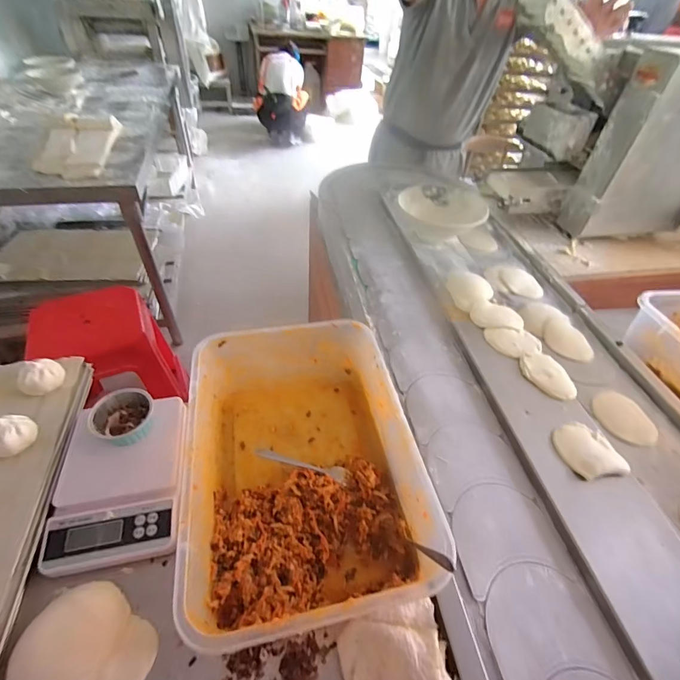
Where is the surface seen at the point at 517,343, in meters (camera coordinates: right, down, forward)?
(0.330, 0.007, 0.693)

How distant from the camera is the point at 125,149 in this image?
140.7cm

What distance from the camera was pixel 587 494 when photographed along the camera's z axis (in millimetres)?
505

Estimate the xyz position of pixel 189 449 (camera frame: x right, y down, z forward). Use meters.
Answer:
(-0.176, 0.128, 0.436)

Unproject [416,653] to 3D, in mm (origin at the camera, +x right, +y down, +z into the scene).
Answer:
(77, 319, 379)

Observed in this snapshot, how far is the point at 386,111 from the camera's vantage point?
52.99 inches

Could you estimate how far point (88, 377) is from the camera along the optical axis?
0.610 metres

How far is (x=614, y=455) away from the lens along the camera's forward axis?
1.762 feet

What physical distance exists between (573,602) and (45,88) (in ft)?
9.178

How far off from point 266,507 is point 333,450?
13.5 centimetres

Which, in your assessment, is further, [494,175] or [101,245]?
[101,245]

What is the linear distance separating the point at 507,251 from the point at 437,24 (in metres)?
0.712

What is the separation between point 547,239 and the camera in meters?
0.993

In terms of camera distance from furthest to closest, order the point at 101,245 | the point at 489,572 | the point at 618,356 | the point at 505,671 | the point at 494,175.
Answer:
the point at 101,245 → the point at 494,175 → the point at 618,356 → the point at 489,572 → the point at 505,671

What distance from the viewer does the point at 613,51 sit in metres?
0.874

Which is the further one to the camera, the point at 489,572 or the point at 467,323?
the point at 467,323

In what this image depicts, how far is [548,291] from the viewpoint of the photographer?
0.853 meters

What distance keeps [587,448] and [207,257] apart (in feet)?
6.449

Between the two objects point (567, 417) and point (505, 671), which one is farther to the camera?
point (567, 417)

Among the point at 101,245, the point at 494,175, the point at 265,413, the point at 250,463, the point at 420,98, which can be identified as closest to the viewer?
the point at 250,463

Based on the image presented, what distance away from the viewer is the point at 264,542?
449 mm

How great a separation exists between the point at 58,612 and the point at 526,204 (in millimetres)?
1171

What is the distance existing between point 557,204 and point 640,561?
84.9 cm
